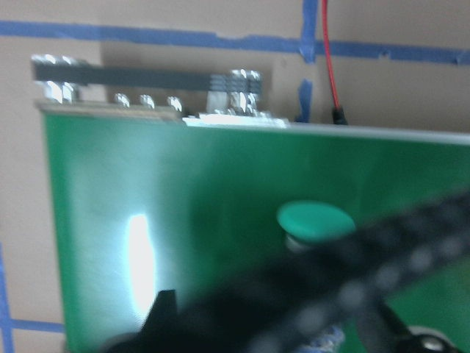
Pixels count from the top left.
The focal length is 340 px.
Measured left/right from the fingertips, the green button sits 0.03 meters right.
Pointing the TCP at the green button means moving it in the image up.
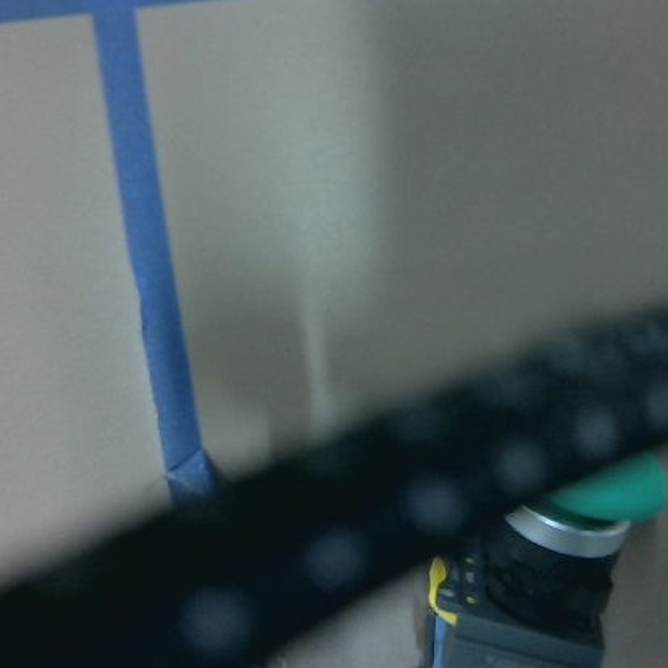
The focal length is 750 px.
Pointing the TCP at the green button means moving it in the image up.
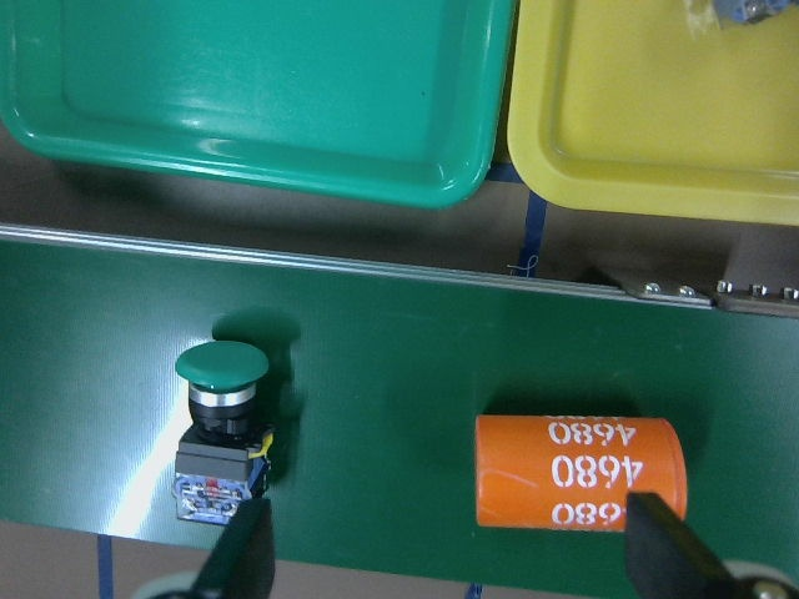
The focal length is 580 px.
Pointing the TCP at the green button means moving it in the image up.
